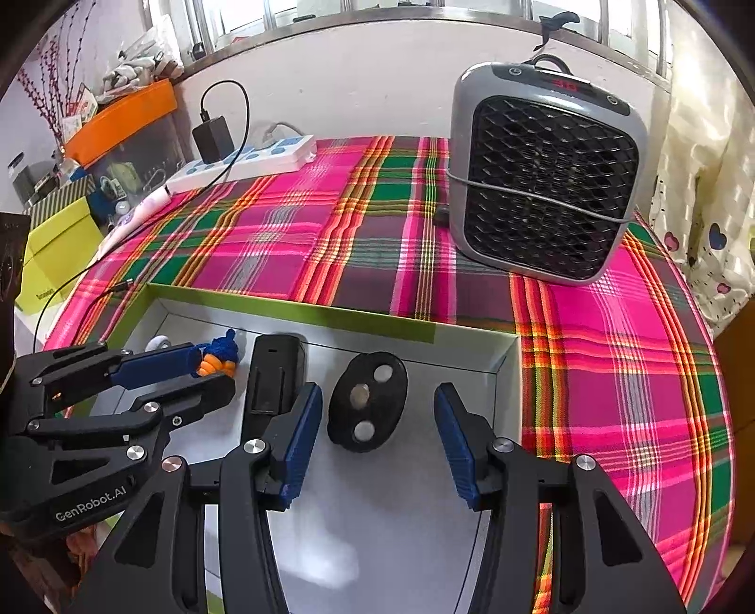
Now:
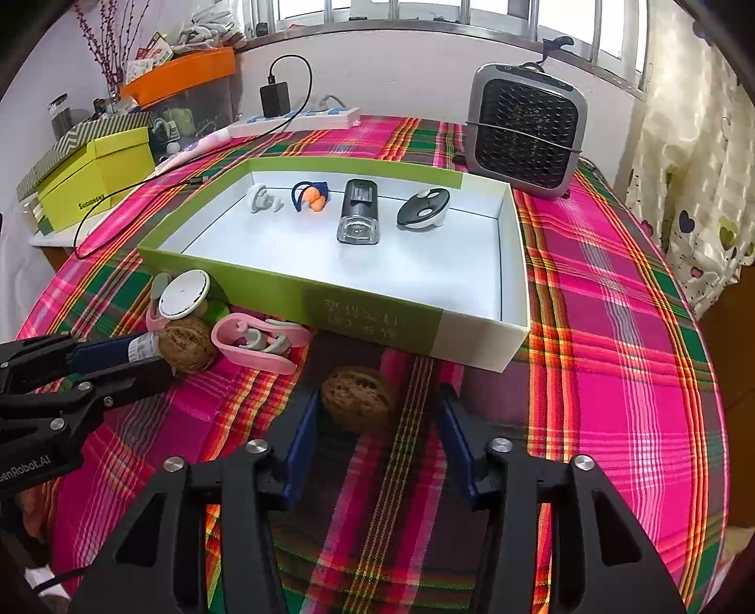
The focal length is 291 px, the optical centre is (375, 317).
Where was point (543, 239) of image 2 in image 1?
[563, 398]
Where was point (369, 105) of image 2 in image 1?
[328, 122]
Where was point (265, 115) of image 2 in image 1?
[205, 160]
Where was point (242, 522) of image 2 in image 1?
on the gripper
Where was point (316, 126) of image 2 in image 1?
[260, 171]
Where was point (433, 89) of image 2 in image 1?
[408, 93]
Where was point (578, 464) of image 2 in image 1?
on the gripper
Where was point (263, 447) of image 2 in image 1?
on the gripper
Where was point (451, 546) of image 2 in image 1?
out of view
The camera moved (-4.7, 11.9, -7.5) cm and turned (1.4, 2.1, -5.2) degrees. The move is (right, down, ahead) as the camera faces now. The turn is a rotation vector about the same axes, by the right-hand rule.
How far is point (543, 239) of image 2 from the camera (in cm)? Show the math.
In image 1: (563, 398)
Lens distortion: too large to triangulate
Depth ≈ 20.5 cm
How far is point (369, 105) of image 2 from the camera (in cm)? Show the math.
In image 1: (328, 122)
Lens distortion: too large to triangulate
Depth ≈ 50.0 cm
